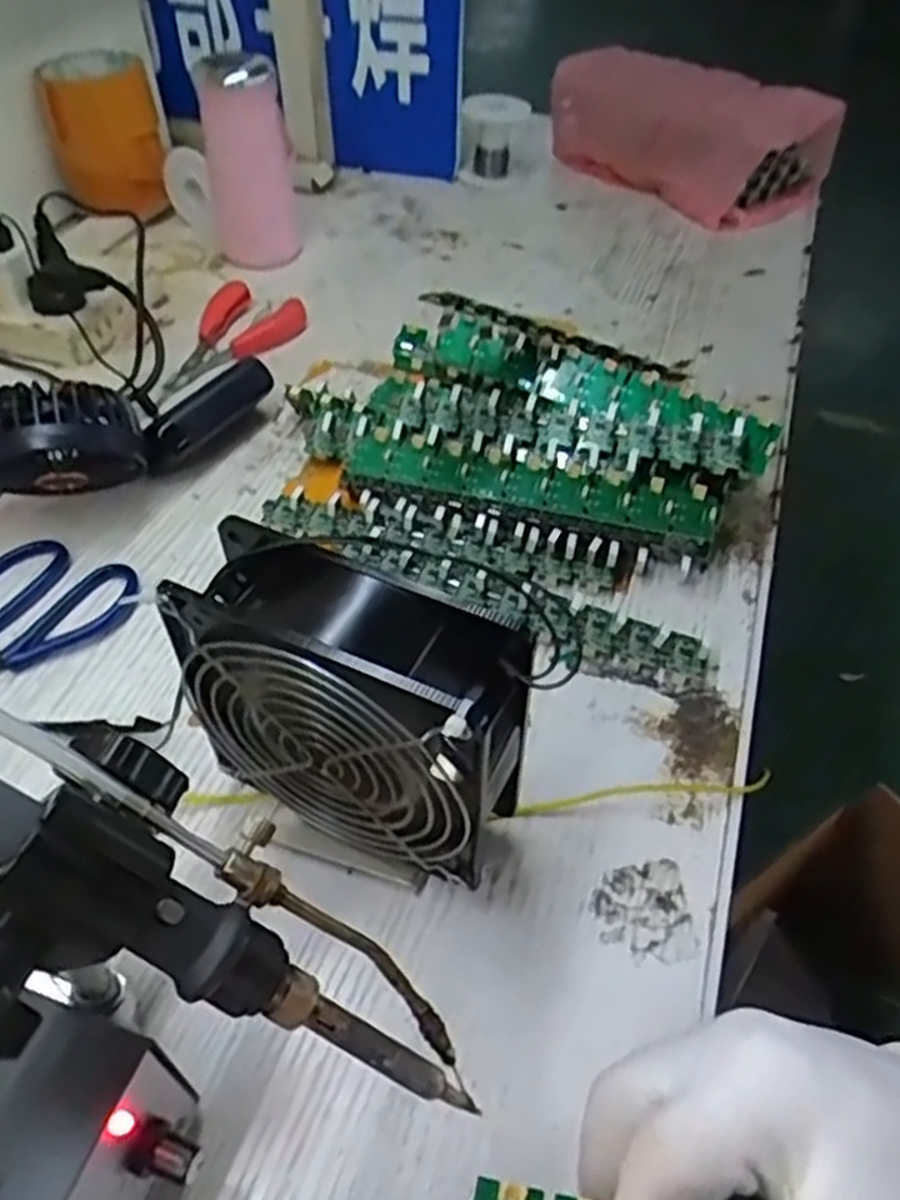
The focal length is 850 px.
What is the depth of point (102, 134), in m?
0.683
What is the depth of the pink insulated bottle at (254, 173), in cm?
68.1
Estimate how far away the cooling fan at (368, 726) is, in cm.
31.0
